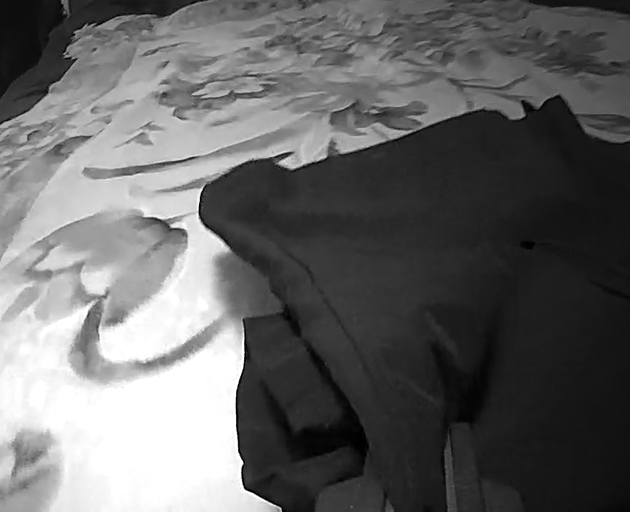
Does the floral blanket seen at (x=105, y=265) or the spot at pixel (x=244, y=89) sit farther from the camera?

The spot at pixel (x=244, y=89) is deeper.

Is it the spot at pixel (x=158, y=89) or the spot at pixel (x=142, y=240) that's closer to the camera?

Going with the spot at pixel (x=142, y=240).

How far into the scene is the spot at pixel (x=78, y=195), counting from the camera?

Roughly 18 in.

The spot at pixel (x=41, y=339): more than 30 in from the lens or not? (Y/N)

N

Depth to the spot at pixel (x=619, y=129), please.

Estimated at 19 in.

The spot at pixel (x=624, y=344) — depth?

The spot at pixel (x=624, y=344) sits about 6 in away.

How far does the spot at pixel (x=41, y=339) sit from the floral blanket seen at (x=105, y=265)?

I'd say 3 in.

